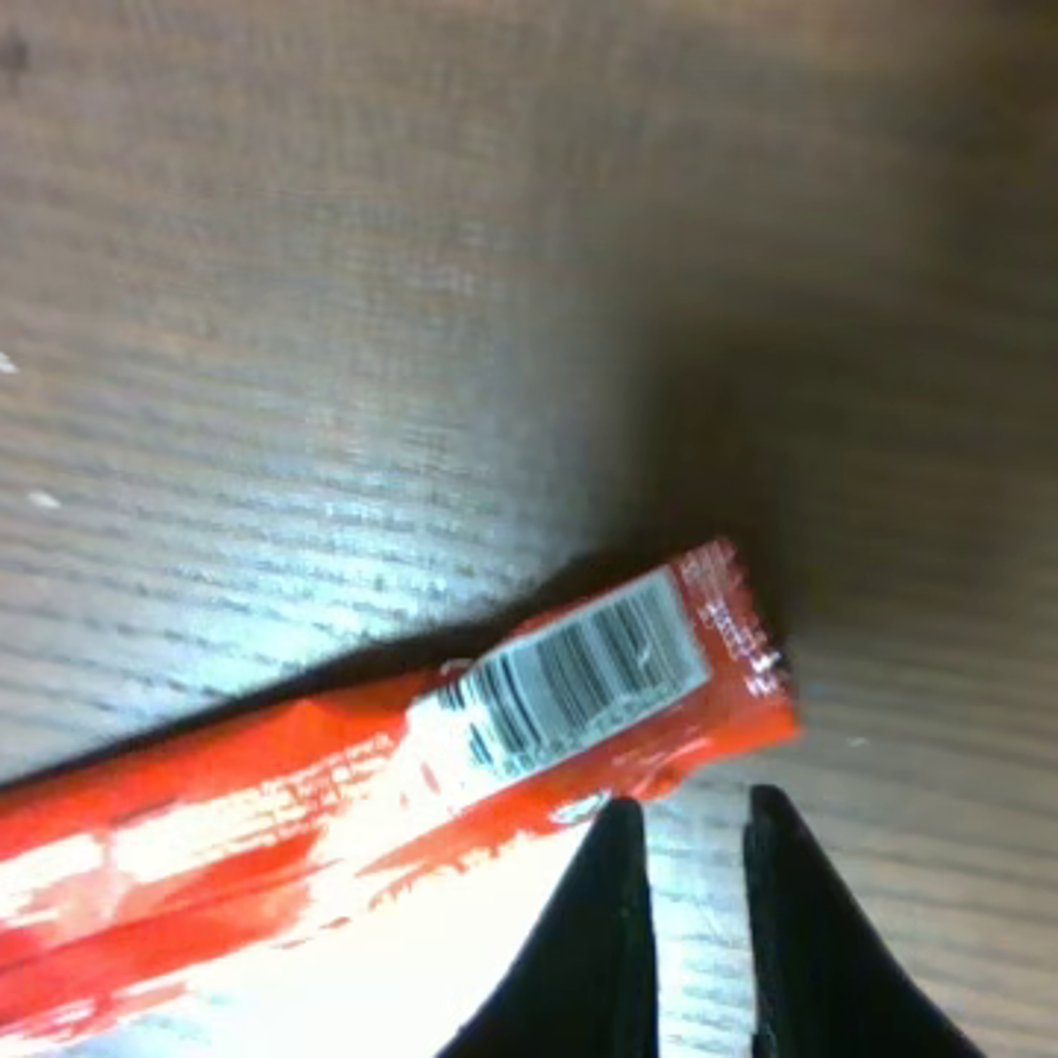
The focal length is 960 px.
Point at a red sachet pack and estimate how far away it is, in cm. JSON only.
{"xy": [13, 924], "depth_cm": 12.0}
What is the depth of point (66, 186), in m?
0.113
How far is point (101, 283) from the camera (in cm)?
11.5
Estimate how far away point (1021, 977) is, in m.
0.130
